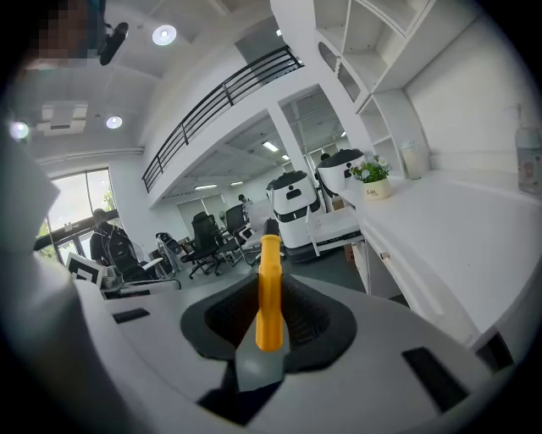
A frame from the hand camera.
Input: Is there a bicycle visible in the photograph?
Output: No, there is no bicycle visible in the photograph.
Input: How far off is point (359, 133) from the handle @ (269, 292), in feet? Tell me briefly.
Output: About 6.1 feet, straight-line.
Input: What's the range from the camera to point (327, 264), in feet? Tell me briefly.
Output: It's 4.2 feet away.
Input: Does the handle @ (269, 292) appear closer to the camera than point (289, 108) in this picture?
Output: yep
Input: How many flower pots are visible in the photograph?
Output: One
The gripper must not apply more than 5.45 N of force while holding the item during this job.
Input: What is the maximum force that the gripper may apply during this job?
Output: 5.45 N
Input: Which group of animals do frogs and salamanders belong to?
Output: Amphibians
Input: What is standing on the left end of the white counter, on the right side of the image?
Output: A potted flowering plant
